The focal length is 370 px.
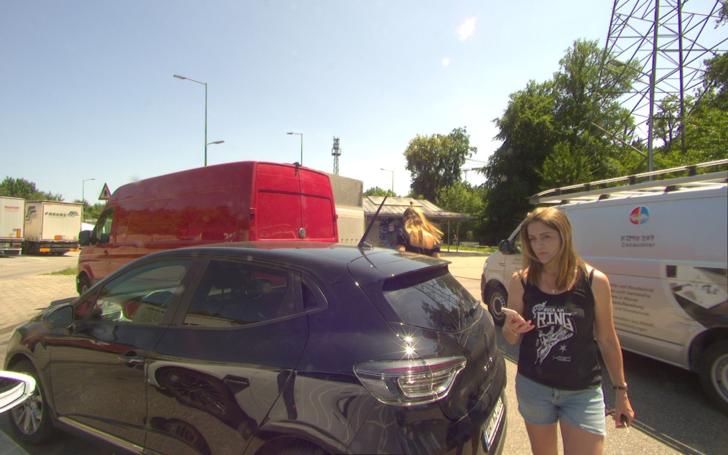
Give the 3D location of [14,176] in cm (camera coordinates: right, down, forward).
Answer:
(-6255, -994, 6665)

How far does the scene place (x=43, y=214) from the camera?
88.3 ft

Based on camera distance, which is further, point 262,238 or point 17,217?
point 17,217

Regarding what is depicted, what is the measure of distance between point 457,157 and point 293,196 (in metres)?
61.5

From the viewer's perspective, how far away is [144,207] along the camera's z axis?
6649mm

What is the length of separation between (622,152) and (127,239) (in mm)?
61353

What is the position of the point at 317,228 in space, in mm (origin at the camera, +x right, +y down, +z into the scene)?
(-727, -87, 5816)

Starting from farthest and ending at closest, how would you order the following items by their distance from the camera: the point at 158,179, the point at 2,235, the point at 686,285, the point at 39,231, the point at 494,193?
the point at 494,193 > the point at 39,231 > the point at 2,235 > the point at 158,179 > the point at 686,285

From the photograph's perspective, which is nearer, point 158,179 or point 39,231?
point 158,179

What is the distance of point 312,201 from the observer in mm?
5768

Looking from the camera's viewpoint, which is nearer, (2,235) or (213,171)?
(213,171)

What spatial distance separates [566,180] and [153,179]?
3253 centimetres

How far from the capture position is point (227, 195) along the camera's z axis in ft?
17.1

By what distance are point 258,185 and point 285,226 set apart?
2.24 ft

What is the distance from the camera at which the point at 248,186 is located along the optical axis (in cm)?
498

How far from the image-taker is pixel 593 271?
1.62 meters

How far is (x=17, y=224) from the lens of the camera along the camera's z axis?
25180 millimetres

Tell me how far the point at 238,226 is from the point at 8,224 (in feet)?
97.4

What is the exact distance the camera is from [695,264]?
3.39 meters

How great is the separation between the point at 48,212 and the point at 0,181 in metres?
51.2

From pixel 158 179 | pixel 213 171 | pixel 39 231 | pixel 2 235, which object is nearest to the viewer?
pixel 213 171

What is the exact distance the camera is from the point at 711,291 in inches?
127

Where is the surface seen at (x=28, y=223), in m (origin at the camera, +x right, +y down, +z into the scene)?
(-22.95, -0.75, 25.43)
